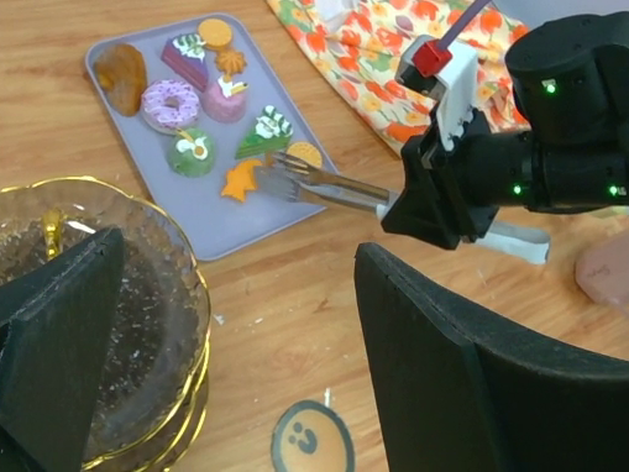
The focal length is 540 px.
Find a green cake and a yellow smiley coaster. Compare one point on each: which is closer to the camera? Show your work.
Green cake: pixel (193, 151), depth ≈ 59.0 cm
Yellow smiley coaster: pixel (313, 447), depth ≈ 51.3 cm
Compare the depths: 51.3 < 59.0
Closer to the camera: yellow smiley coaster
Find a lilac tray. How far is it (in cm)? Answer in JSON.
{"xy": [221, 224], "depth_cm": 59.5}
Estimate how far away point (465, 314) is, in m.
0.091
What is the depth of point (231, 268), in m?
0.577
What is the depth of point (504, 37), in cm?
79.9
